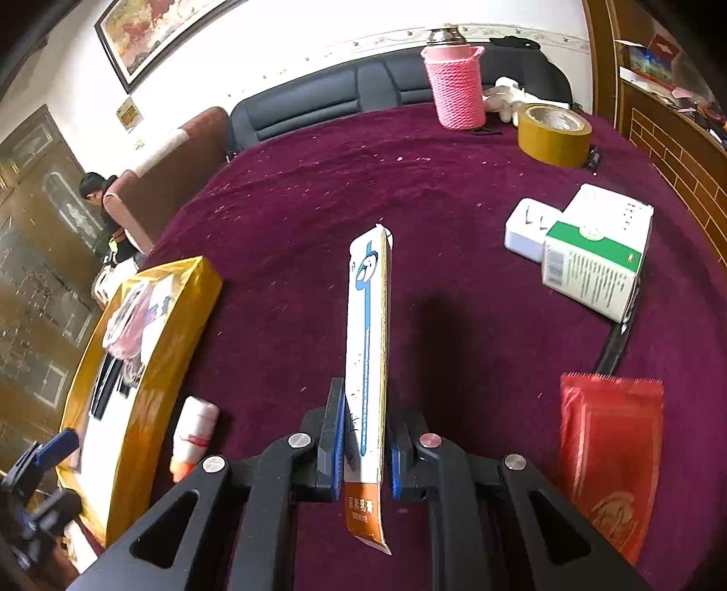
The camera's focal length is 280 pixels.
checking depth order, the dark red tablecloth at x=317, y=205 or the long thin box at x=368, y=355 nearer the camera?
long thin box

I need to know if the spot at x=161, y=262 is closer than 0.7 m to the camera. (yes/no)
yes

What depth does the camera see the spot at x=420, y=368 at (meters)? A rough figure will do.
0.17

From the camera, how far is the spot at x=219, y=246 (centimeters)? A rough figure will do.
33

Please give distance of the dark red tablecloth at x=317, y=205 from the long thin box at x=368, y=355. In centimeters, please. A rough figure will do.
26

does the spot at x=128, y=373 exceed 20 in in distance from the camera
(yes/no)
no

